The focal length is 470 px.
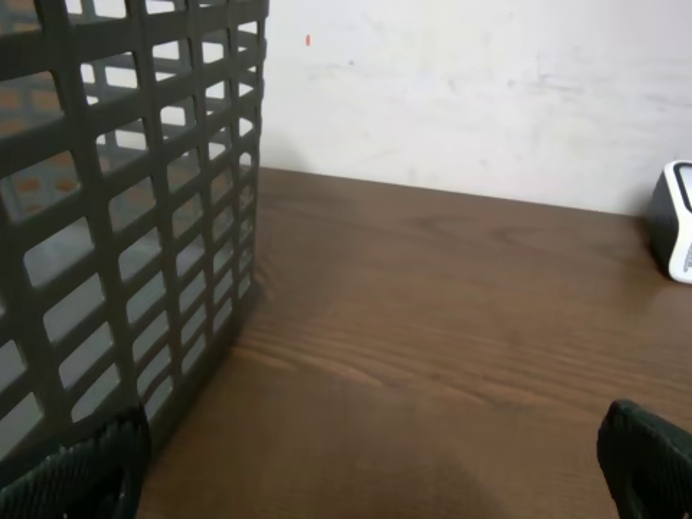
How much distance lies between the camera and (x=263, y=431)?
28.2 centimetres

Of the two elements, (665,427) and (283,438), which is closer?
(665,427)

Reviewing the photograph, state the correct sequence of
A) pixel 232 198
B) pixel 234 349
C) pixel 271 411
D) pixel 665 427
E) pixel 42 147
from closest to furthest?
pixel 665 427 → pixel 42 147 → pixel 232 198 → pixel 271 411 → pixel 234 349

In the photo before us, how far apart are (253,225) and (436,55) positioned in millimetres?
343

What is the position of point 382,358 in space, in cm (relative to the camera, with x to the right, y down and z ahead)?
(2.7, 7.2, 34.0)

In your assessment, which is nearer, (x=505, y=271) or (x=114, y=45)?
(x=114, y=45)

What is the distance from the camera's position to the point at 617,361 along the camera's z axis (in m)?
0.35

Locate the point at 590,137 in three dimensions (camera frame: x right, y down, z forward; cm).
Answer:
(29.1, -14.5, 54.0)

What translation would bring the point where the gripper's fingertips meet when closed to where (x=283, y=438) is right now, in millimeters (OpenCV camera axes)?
(-41, 72, 184)

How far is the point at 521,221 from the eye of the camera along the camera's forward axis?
0.54m

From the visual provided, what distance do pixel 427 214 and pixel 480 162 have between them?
0.364 ft

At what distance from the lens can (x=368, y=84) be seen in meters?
0.57

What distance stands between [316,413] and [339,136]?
0.40 meters

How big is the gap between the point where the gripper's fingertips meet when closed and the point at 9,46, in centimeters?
12.0

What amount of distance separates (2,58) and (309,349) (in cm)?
26.3

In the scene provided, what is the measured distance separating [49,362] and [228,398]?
15.9cm

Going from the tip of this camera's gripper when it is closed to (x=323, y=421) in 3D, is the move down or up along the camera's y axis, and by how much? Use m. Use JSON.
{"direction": "down", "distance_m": 0.067}

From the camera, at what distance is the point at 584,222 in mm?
542

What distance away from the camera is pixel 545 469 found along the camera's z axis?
0.27 m

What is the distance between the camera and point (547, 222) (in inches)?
21.19

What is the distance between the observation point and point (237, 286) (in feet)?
1.05

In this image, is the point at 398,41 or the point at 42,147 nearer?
the point at 42,147

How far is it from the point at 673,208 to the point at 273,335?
39.7 cm

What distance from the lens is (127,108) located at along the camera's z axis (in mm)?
160

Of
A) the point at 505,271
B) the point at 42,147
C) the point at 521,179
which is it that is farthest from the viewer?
the point at 521,179

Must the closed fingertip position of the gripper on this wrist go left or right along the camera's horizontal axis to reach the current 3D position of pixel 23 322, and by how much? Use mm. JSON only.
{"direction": "left", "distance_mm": 98}

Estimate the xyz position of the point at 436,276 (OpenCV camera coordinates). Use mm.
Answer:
(84, 15, 434)
